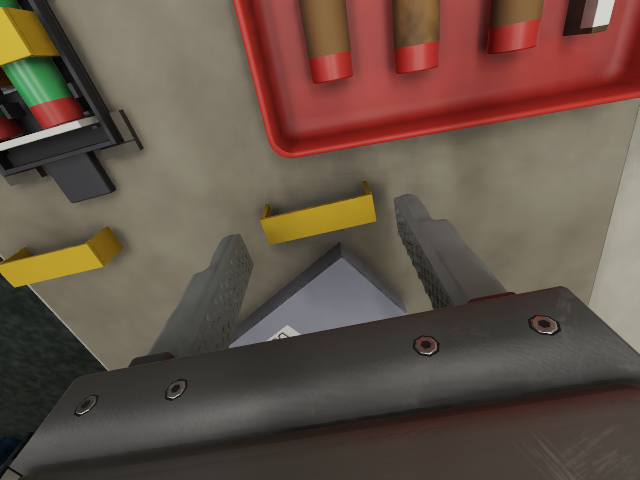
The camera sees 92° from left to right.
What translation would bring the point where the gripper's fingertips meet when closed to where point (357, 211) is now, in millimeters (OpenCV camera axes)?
(20, -11, 9)

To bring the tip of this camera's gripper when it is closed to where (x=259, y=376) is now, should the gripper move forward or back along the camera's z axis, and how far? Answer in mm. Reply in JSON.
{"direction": "back", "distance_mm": 92}

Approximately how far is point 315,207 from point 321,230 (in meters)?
0.014

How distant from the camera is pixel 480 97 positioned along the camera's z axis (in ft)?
0.494

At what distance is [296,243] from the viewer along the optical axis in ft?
0.642

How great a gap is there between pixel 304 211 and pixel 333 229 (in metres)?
0.019

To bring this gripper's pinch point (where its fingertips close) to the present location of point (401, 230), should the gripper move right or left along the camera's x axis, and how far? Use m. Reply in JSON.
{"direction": "right", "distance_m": 0.038}

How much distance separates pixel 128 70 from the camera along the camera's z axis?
0.146 m

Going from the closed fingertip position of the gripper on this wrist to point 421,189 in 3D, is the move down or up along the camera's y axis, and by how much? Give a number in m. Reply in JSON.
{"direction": "up", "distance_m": 0.026}

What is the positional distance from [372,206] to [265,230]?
0.192ft

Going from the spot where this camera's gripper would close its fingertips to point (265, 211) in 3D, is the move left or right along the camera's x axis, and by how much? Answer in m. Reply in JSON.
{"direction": "left", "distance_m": 0.030}

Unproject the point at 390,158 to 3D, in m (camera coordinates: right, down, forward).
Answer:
(0.039, -0.045, 0.169)

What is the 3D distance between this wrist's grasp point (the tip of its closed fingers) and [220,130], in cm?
7.5

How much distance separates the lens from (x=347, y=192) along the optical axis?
0.179 meters

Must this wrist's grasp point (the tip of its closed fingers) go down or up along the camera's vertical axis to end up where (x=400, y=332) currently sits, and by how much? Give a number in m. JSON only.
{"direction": "down", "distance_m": 0.022}

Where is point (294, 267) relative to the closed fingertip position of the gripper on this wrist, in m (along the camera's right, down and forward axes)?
(-0.017, 0.022, 0.052)

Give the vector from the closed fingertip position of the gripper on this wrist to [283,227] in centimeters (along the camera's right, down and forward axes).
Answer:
(-1.9, -0.3, 1.3)

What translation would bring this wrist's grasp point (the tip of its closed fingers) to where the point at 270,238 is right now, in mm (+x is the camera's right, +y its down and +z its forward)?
(-27, 3, 17)

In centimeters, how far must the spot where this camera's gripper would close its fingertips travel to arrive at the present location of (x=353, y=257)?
5.0

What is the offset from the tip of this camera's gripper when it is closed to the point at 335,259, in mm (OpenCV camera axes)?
(10, 15, 31)
